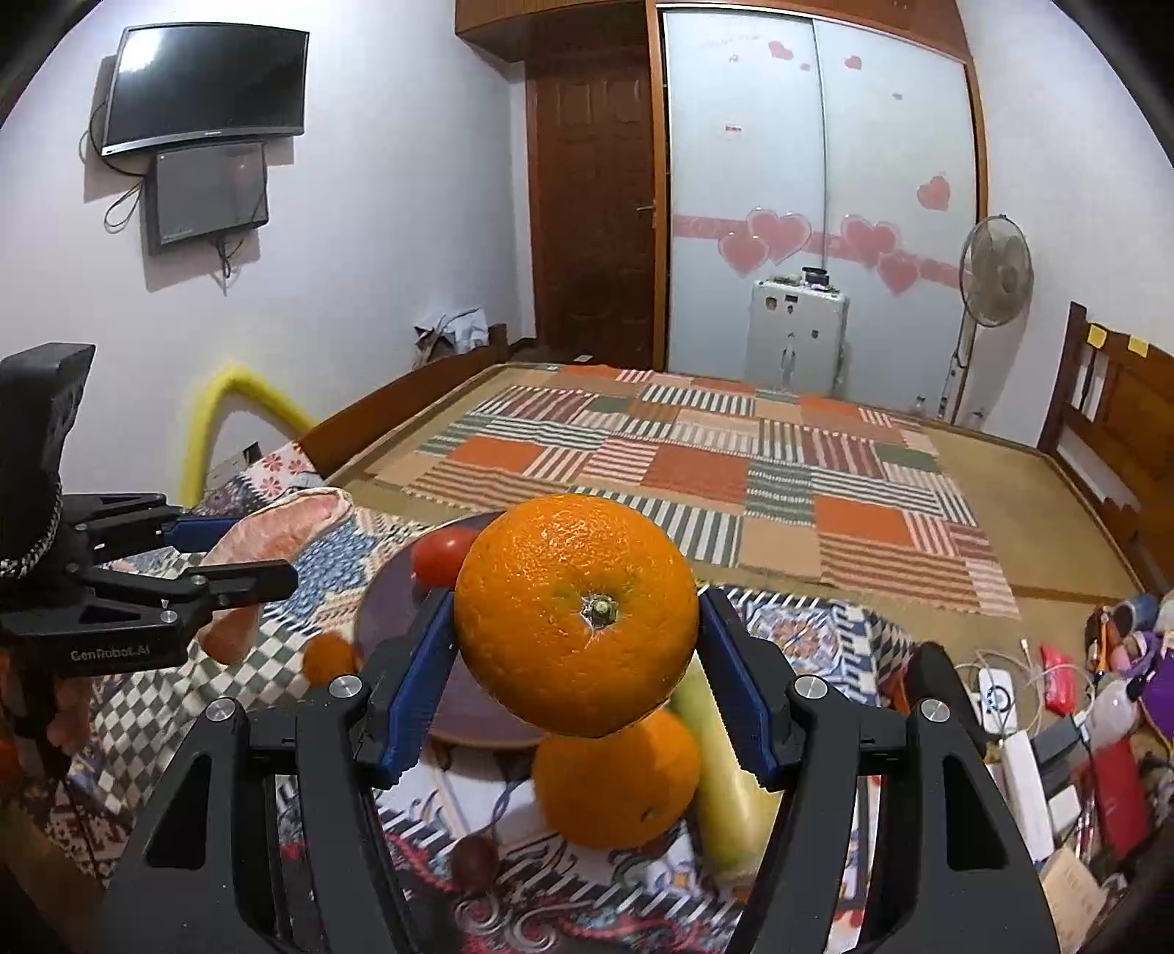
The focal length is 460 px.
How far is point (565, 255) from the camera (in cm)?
251.5
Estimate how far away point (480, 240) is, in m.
2.204
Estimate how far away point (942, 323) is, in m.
1.424
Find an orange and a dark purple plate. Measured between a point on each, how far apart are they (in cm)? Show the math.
Orange: at (577, 597), depth ≈ 9.7 cm
Dark purple plate: at (470, 717), depth ≈ 20.1 cm
Gap across the image ≈ 10.4 cm
Depth gap = 20.1 - 9.7 = 10.4 cm
Straight-line distance = √(gap across the image² + depth gap²) = √(10.4² + 10.4²) = 14.7 cm
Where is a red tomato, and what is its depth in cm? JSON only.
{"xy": [438, 555], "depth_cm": 25.9}
